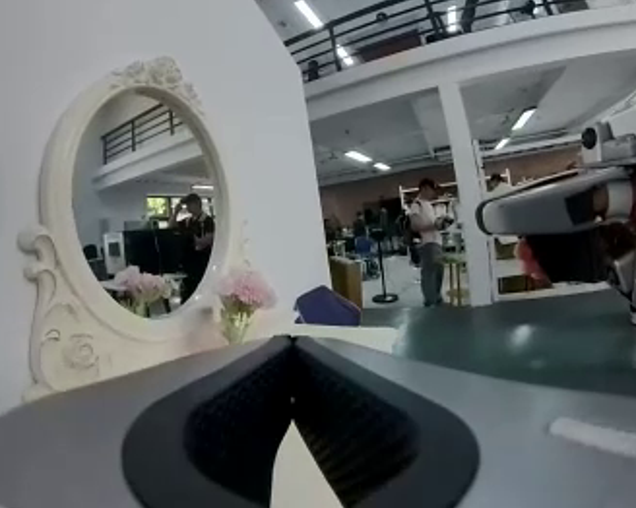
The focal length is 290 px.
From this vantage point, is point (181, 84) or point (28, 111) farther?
point (181, 84)

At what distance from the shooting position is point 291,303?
1199 millimetres

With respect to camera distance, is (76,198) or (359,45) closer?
(76,198)

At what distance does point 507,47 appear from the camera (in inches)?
93.31

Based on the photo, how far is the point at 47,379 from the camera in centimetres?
38.2

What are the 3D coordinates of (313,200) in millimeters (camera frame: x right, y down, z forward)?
(-23, -273, 1487)

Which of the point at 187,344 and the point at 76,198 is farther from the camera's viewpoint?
the point at 187,344

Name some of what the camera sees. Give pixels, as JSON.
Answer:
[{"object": "oval mirror", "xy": [142, 222]}]

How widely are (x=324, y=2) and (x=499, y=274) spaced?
15.765ft

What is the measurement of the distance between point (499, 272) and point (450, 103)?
1899mm

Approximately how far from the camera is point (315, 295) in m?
1.366

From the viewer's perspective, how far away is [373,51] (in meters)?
3.080

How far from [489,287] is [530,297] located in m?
0.581

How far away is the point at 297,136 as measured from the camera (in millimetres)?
1376

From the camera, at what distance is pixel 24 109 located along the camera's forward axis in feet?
1.099

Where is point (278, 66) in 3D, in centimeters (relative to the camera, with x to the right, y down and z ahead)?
(-18.3, -91.2, 123.7)

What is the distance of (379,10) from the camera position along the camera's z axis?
292.6 centimetres

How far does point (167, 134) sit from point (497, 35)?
345.1cm
